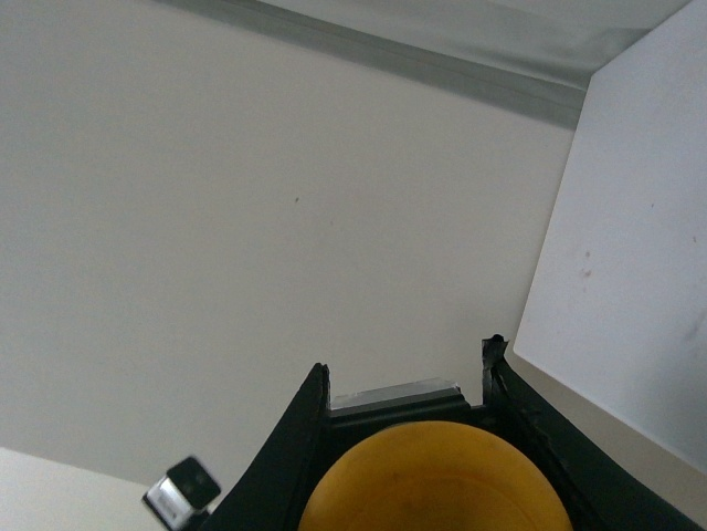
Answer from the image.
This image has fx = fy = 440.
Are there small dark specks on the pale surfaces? Yes, there are a few.
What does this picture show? A rounded yellow-orange object sits in front of a black device, with pale, plain surfaces behind them.
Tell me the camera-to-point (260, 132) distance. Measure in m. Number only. 0.69
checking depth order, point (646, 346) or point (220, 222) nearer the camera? point (646, 346)
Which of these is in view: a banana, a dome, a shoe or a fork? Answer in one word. Dome
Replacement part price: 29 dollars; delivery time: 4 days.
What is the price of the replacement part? The replacement part costs 29 dollars.
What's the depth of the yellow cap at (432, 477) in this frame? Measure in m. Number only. 0.06
